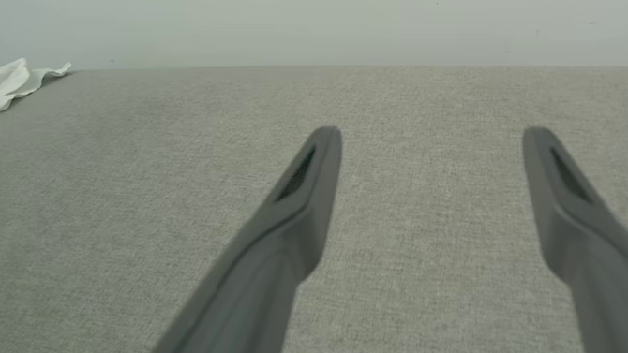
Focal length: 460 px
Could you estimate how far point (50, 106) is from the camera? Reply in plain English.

Around 53.7 cm.

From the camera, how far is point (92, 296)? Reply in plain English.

Looks like 30.2 cm.

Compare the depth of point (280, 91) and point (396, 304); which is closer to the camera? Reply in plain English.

Point (396, 304) is closer.

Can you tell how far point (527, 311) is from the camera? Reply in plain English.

I'd estimate 21.8 cm.

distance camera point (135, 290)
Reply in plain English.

29.7 cm, roughly.

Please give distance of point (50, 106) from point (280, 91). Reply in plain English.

25.1 cm

